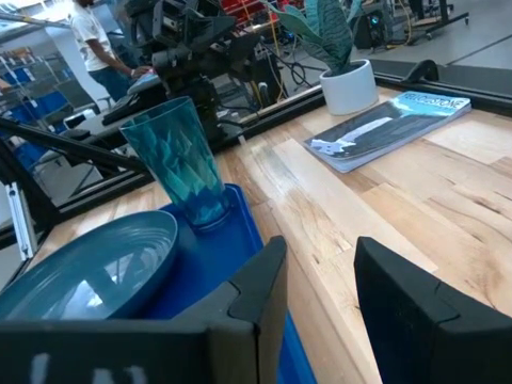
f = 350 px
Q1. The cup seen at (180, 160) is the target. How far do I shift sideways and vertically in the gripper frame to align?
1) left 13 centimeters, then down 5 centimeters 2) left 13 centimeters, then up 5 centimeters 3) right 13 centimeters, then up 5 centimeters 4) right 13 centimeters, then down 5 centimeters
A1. 1) left 13 centimeters, then down 5 centimeters

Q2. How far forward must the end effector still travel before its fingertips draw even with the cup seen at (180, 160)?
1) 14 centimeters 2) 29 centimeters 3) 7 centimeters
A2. 2) 29 centimeters

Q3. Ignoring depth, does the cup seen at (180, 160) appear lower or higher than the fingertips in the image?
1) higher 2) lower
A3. 1) higher

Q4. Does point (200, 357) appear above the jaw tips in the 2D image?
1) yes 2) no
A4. 2) no

